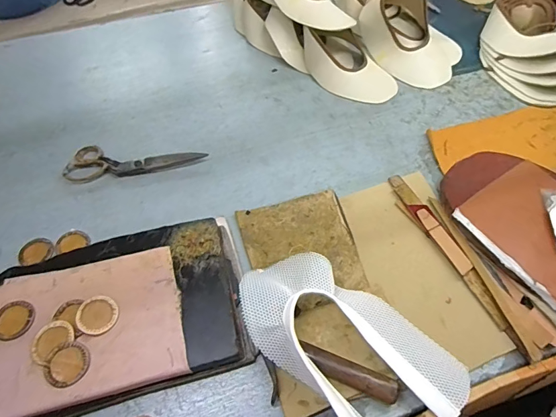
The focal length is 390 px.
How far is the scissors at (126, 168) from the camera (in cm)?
66.2
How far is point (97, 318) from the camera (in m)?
0.47
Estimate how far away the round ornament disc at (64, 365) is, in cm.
44.6
